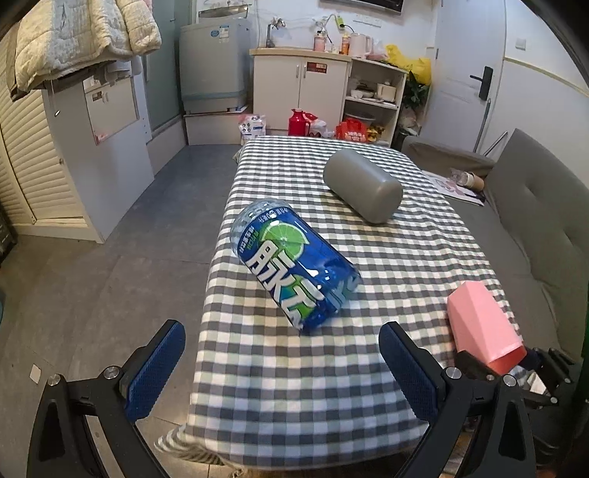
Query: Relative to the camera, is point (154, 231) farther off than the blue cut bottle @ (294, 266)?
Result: Yes.
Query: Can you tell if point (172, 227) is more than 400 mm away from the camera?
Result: Yes.
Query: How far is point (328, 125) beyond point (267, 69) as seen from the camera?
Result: 297 mm.
